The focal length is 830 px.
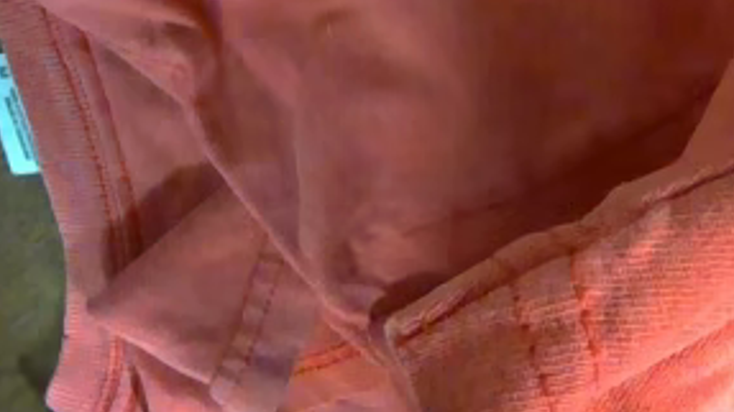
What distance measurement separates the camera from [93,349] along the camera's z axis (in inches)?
9.69

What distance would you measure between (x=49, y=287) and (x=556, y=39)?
0.157m

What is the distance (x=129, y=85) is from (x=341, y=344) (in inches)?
3.32

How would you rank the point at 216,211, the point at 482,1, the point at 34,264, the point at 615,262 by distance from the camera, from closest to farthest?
the point at 615,262 < the point at 482,1 < the point at 216,211 < the point at 34,264

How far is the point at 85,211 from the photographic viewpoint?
0.232 m

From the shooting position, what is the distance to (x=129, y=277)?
22.7 cm

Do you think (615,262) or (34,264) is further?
(34,264)

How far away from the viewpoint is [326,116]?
0.665 feet

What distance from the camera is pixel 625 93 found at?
19.6 centimetres

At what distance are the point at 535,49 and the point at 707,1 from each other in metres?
0.042

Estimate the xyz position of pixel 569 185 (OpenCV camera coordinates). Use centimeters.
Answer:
(5.0, -0.5, 20.2)

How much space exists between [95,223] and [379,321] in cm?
8.2

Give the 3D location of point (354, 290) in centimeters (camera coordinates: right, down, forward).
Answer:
(-0.2, 2.0, 20.8)

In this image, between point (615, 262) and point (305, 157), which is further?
point (305, 157)

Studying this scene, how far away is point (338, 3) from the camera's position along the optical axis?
0.198m

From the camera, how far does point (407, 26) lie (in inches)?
7.78

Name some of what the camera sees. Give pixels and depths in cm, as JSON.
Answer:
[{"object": "white label", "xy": [6, 116], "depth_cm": 23.0}]

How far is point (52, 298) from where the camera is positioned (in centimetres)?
25.0
